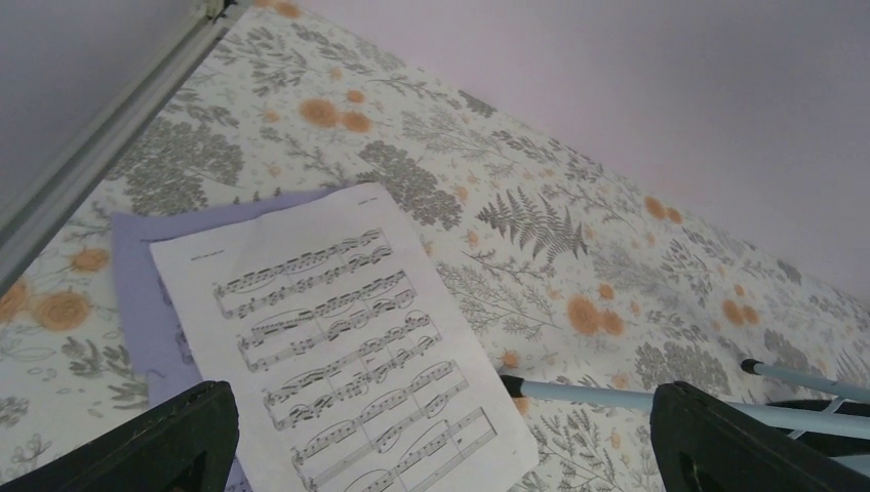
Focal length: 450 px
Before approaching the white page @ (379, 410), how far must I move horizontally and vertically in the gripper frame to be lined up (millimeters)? Left 51 millimeters; down 199 millimeters
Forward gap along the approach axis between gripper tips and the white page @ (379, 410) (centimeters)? 19.4 centimeters
